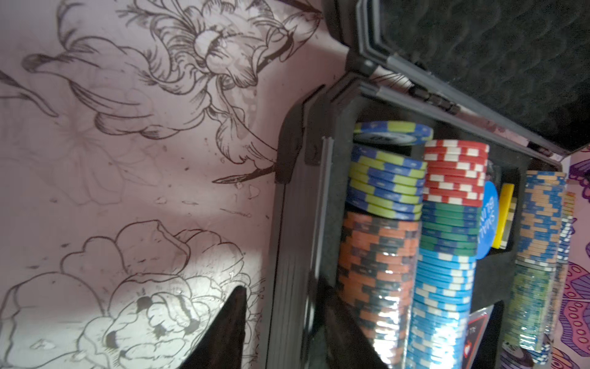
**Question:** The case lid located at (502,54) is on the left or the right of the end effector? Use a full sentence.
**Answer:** To bring the tool in line with the case lid located at (502,54), nudge it right.

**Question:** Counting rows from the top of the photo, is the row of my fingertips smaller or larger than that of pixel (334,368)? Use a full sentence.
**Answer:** The row number is smaller for the fingertips.

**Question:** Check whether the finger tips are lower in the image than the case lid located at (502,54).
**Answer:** Yes.

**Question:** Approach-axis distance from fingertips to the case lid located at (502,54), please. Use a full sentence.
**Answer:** Along the gripper's pointing direction, the case lid located at (502,54) lies ahead of the fingertips by 7.6 cm.

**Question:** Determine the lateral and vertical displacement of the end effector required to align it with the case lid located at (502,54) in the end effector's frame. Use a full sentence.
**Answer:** The alignment correction needed for the case lid located at (502,54) in the gripper's own frame is 12.7 cm right and 9.5 cm up.

